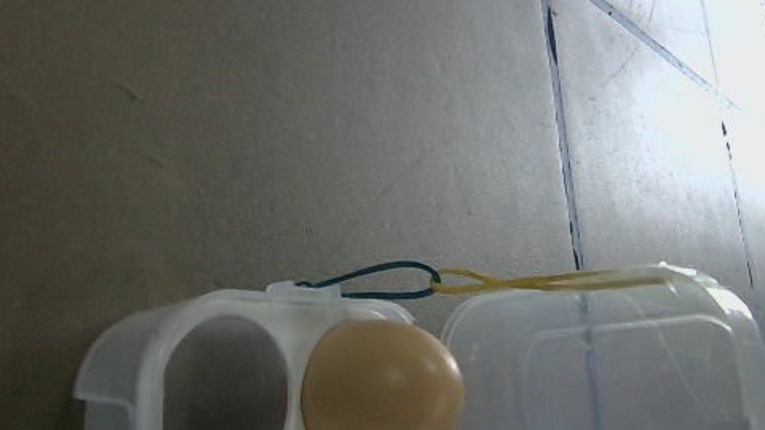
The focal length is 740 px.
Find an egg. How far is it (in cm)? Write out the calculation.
Location: (380, 384)
Edge pixels: (301, 395), (462, 395)
Span in pixels = 462 - 301 = 161 px
Real span ≈ 4.5 cm
Distance = focal length × real span / span in pixels = 740 × 4.5 / 161 = 20.7 cm
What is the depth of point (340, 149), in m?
0.29
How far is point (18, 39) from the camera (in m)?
0.19
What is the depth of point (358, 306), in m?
0.22
